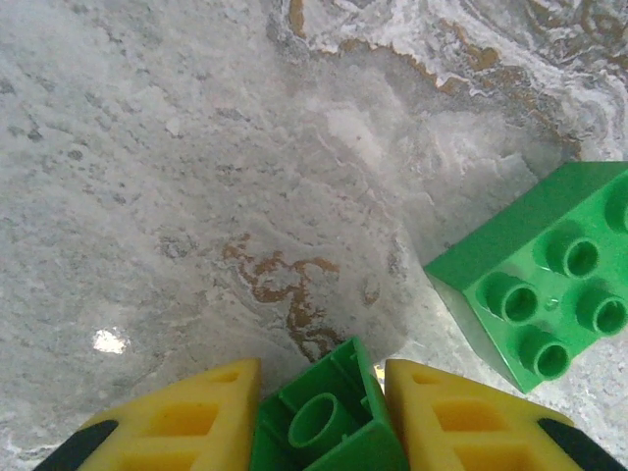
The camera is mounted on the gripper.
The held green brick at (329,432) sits 79 millimetres from the camera.
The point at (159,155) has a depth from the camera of 83 millimetres.
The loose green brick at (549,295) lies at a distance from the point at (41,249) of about 111 millimetres.
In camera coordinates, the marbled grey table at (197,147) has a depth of 84 millimetres.
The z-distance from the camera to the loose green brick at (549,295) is 83 millimetres.
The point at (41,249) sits 82 millimetres from the camera.
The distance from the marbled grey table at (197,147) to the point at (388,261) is 52 millimetres.
